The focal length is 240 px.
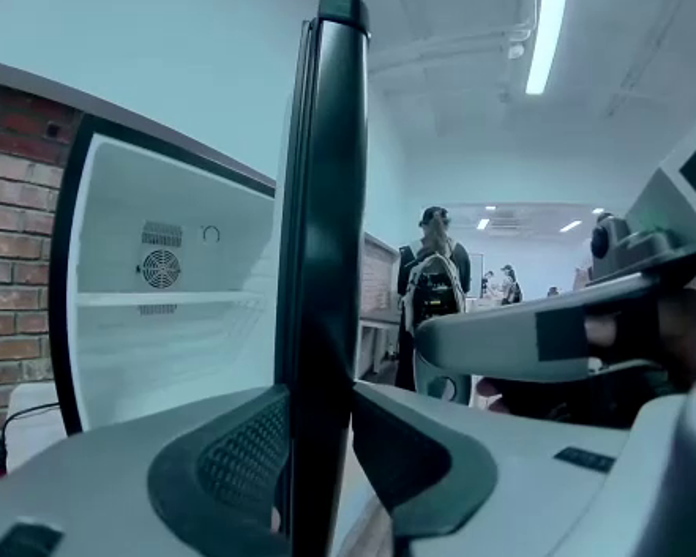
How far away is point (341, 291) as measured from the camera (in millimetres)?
101

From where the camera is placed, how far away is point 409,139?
116.32 inches

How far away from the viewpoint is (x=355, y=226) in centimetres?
10.2

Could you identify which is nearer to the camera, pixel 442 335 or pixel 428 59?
pixel 442 335

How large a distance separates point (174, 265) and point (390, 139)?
259.0 centimetres

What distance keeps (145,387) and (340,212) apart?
1.952ft

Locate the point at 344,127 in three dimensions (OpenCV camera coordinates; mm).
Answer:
(0, -69, 98)

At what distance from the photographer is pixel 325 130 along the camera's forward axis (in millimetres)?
96

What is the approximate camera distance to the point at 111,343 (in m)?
0.326

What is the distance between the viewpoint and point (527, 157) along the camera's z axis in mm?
2418

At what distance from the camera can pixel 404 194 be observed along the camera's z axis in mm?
3002

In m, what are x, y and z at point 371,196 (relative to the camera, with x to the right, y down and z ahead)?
(0.207, -0.686, 1.939)

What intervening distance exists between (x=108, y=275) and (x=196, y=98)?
0.567 m

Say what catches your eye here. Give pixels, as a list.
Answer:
- person [407,265]

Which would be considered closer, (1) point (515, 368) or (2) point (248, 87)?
(1) point (515, 368)

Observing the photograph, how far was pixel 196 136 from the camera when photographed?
1.766 ft

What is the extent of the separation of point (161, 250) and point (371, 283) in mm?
2137

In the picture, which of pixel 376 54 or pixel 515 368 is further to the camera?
pixel 376 54
